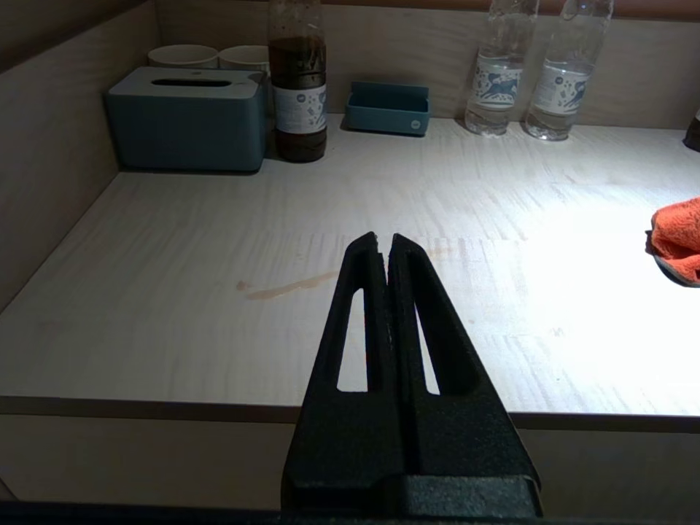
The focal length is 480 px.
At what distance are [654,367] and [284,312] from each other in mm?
282

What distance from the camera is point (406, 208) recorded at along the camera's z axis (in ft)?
1.685

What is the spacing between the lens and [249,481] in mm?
371

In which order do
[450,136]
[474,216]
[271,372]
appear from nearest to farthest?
[271,372] → [474,216] → [450,136]

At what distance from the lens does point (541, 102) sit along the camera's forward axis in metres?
0.667

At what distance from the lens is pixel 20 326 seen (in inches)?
13.95

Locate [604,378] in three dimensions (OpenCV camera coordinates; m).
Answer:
(0.184, 0.083, 0.344)

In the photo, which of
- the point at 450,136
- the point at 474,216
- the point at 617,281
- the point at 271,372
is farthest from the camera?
the point at 450,136

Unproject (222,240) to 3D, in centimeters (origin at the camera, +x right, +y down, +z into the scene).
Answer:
(-12.1, -2.1, 45.1)

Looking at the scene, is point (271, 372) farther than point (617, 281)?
No

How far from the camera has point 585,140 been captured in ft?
2.295

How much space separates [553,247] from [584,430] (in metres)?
0.198

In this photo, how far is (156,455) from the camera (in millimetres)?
346

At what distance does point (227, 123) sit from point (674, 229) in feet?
1.482

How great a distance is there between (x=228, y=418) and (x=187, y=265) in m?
0.157

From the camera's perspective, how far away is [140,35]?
1.888 feet

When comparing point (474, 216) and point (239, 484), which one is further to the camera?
point (474, 216)

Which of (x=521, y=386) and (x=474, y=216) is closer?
(x=521, y=386)

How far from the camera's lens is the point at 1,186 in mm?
355

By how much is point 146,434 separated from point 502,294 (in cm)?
30.1

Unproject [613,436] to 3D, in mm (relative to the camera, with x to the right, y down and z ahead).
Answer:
(183, 121, 331)

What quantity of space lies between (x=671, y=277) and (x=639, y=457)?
0.590 ft

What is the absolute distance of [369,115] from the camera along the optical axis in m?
0.654
